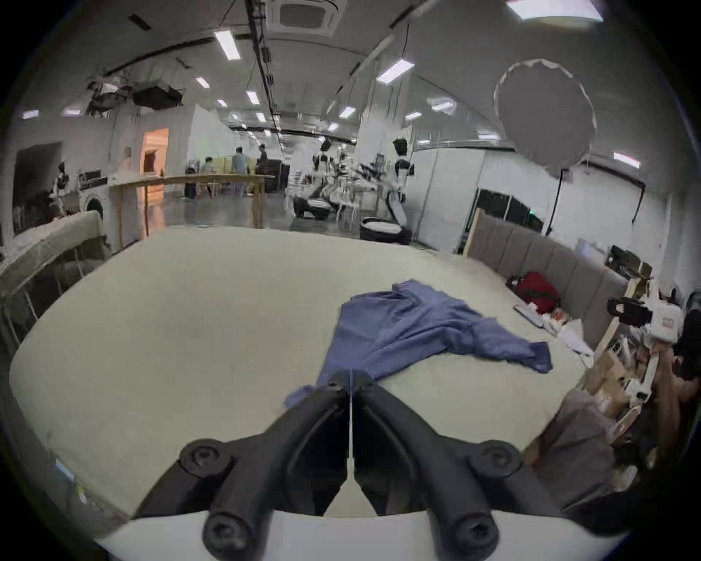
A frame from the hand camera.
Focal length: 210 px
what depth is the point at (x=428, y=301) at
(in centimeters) 57.7
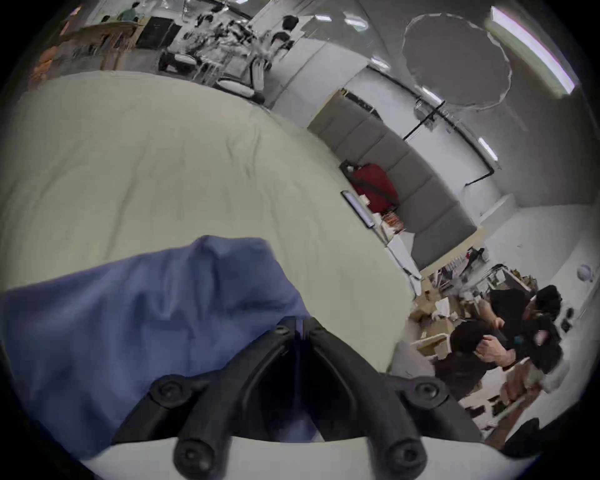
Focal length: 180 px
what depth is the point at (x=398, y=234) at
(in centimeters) 67.8
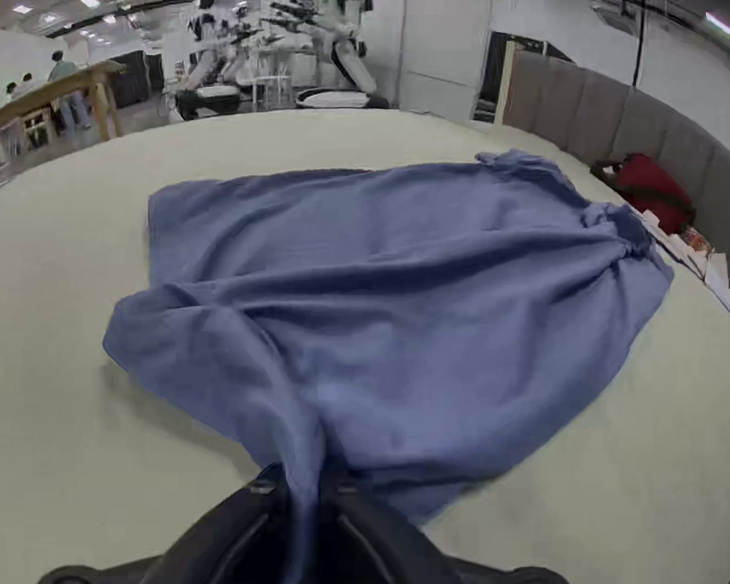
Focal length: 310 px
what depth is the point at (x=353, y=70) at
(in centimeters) 205.4
